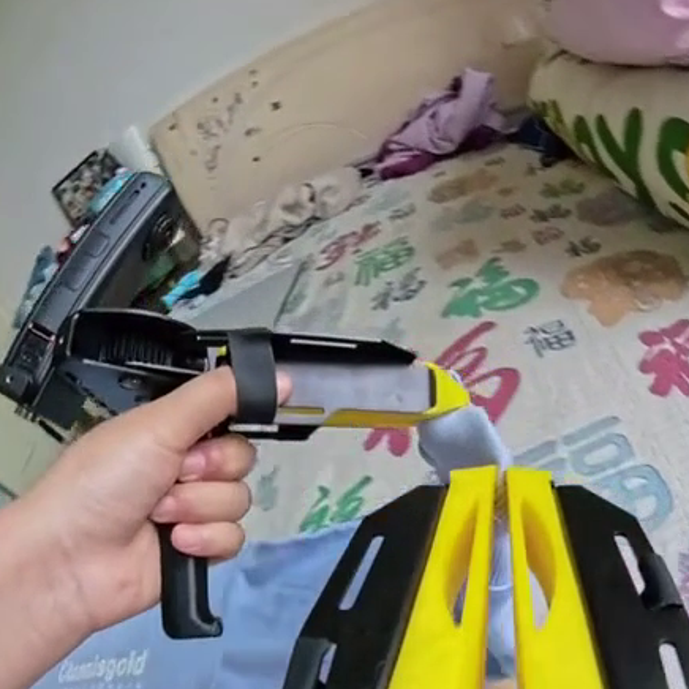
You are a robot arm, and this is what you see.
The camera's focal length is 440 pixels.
(1) How much further from the lens than the spot at pixel (536, 203) is the spot at pixel (346, 242)? Measure in feet. Number only.
Solution: 1.3
(2) What distance separates the spot at pixel (376, 166) from the camera? Measure in feet. Number only.
Solution: 6.4
(3) What's the camera's distance to the spot at pixel (222, 166)? Measure in feet. Number only.
Solution: 7.5
(4) The spot at pixel (474, 272) is how far from the camera? Measure in feet. Number only.
Solution: 3.3
(5) What's the length of the vector from the spot at pixel (346, 242) to the spot at pixel (474, 272)? Measure in feet. Number only.
Solution: 2.1
(6) Tell me how far into the scene the spot at pixel (245, 283) sits, measured from the camera. Measure in feet. Number only.
Solution: 5.8
(7) Depth to the spot at pixel (675, 399), please. Measure in feet. Number only.
Solution: 1.6
(8) Measure the spot at pixel (536, 203) to the spot at pixel (675, 399), straight line. Measure in feet. Number only.
Solution: 2.6
